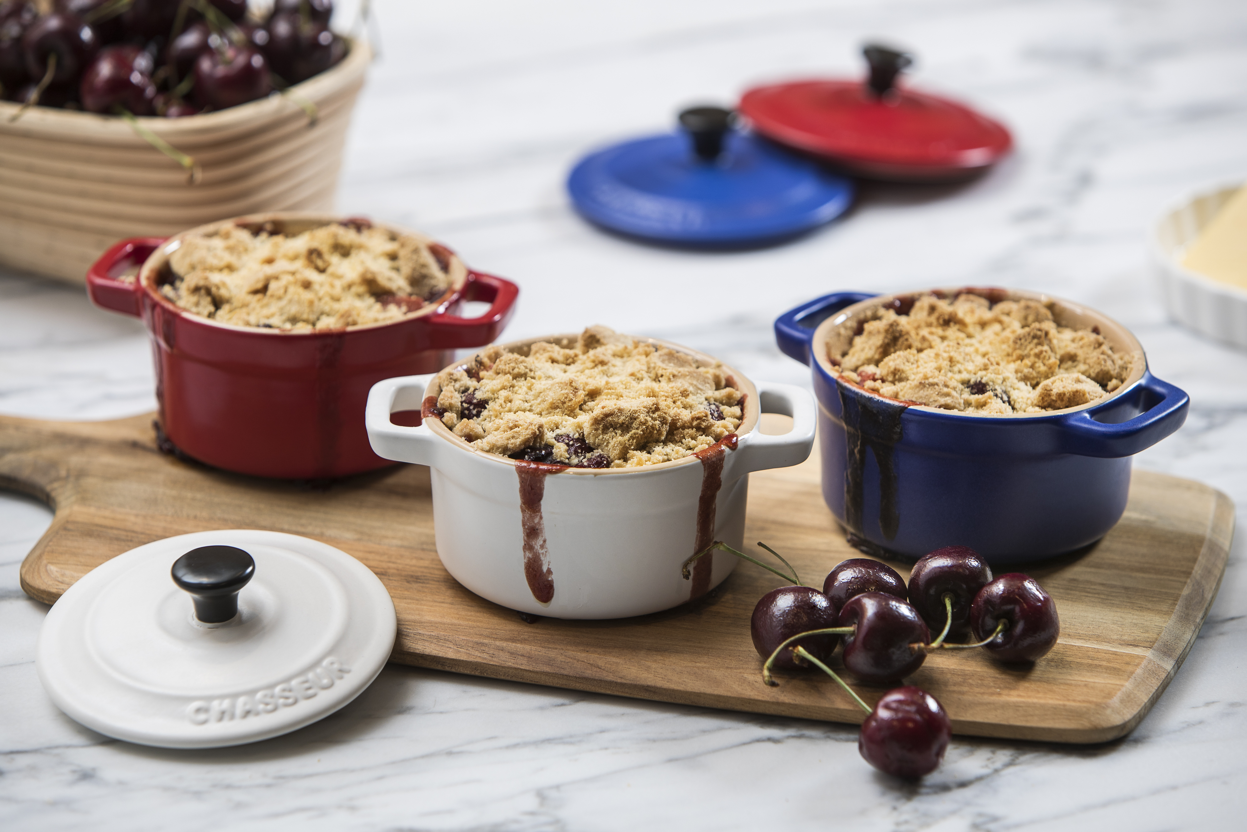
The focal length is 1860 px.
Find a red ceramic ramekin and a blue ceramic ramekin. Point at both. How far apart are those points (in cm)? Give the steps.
Red ceramic ramekin: pixel (277, 367), depth ≈ 62.1 cm
Blue ceramic ramekin: pixel (973, 454), depth ≈ 57.1 cm
Difference across the image ≈ 22.5 cm
Depth difference = 62.1 - 57.1 = 5.0 cm
Total distance = sqrt(difference across the image^2 + depth difference^2) = sqrt(22.5^2 + 5.0^2) = 23.0 cm
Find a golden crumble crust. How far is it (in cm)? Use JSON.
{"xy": [589, 402], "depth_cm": 57.5}
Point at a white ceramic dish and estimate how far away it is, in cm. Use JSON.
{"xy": [586, 508], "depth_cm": 54.6}
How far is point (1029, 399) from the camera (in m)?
0.582
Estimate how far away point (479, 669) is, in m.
0.558
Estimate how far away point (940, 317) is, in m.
0.626
